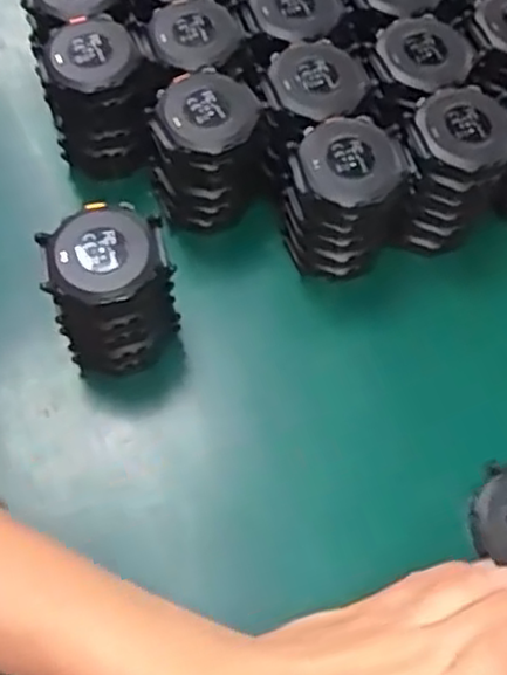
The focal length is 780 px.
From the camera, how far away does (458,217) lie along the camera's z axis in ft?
1.305

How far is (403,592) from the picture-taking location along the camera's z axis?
0.339 metres

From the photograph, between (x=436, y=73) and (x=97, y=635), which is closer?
(x=97, y=635)

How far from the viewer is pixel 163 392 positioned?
1.397 feet

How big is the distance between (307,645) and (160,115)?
0.786 ft

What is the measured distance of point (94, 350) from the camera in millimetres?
371

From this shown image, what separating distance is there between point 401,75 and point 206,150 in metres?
0.107

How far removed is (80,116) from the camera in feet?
1.286

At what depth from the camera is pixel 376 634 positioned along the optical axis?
0.319m

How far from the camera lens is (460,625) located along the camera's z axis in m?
0.315

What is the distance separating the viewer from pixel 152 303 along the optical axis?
0.352 metres

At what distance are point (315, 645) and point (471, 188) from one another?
0.213 meters

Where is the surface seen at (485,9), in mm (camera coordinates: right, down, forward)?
(121, -172, 400)

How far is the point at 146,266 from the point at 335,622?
0.164m

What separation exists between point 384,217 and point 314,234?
0.036 m

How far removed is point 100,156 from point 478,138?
199mm

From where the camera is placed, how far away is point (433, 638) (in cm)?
31.3

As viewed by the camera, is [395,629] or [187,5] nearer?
[395,629]

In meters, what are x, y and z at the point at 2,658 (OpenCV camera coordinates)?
(-0.094, 0.118, 0.302)

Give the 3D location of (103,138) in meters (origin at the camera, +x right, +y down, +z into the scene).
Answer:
(-0.081, -0.108, 0.409)
